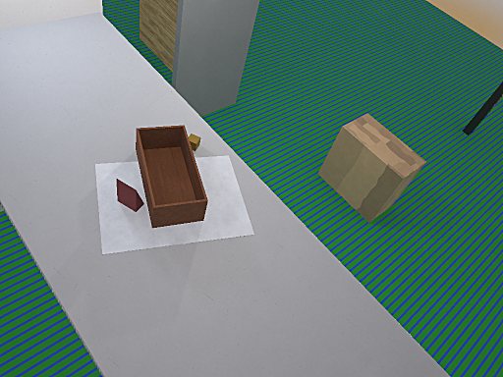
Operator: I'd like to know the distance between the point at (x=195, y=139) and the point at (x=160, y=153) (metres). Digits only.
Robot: 0.113
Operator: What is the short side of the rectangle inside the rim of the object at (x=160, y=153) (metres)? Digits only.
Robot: 0.127
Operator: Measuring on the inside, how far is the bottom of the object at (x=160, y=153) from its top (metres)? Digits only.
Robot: 0.085
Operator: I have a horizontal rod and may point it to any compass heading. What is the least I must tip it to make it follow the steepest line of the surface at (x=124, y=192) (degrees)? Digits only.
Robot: 90
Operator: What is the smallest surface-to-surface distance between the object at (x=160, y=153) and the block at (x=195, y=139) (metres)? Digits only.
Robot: 0.010
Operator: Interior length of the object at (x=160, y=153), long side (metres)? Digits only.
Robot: 0.268
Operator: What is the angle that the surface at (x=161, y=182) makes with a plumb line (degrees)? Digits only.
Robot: 90
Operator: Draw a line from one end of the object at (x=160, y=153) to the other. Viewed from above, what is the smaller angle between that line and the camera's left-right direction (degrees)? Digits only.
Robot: 72
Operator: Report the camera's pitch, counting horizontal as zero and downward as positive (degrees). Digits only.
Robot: 49
